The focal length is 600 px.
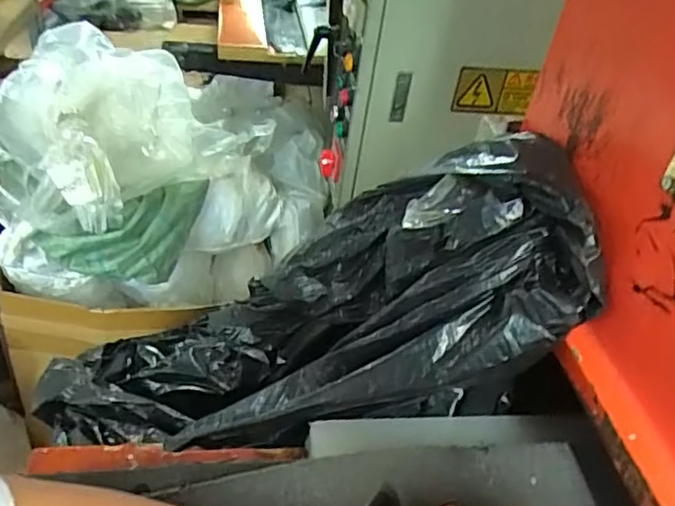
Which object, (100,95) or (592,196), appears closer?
(592,196)

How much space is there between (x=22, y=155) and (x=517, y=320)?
928 millimetres

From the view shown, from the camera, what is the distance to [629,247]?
464mm

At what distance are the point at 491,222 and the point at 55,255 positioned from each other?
0.917 metres

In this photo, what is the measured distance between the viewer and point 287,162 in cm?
145.5

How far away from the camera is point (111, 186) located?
3.484 ft

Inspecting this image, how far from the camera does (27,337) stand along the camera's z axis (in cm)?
124.5

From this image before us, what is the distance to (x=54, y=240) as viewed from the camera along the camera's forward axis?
1.114m

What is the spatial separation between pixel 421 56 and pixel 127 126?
54.2cm

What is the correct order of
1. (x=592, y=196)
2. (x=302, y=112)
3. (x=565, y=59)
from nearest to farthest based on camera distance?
(x=592, y=196)
(x=565, y=59)
(x=302, y=112)

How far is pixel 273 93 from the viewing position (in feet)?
5.173

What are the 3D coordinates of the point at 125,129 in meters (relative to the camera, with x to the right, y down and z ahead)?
(-0.393, -0.228, 1.107)

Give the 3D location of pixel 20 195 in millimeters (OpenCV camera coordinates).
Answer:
(-609, -110, 1143)

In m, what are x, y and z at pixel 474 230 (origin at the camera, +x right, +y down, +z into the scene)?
(0.116, -0.019, 0.519)

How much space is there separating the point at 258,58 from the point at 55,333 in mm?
725

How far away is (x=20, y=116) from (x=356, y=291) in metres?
0.774

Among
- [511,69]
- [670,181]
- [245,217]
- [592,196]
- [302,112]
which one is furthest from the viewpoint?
[302,112]

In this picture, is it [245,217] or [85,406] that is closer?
[85,406]

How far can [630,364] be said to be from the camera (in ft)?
1.504

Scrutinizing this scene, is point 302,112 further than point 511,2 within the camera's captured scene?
Yes

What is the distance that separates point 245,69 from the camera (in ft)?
4.377

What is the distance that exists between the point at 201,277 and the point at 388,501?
1.023m

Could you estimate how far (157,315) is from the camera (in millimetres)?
1223
